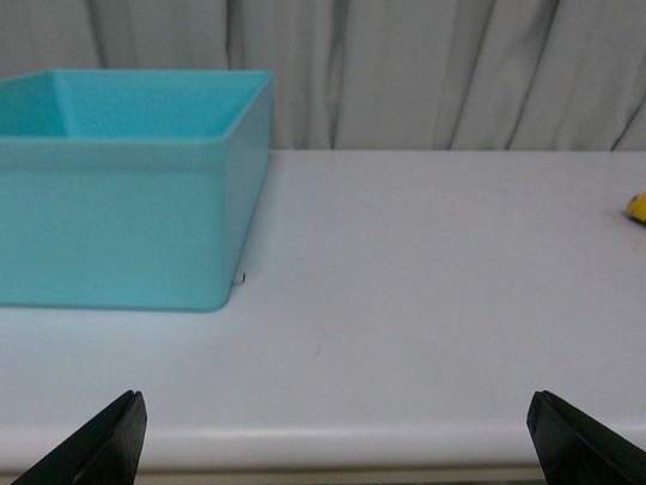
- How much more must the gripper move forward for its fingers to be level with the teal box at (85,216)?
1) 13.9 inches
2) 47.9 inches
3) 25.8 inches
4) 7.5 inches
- 4) 7.5 inches
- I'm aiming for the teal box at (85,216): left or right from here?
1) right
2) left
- 2) left
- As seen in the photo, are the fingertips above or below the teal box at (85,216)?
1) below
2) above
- 1) below
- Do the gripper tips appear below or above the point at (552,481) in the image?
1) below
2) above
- 2) above
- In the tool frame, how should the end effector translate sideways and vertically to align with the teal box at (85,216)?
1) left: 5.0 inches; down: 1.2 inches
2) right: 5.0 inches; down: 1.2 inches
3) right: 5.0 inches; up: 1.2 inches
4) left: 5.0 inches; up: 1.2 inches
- 1) left: 5.0 inches; down: 1.2 inches
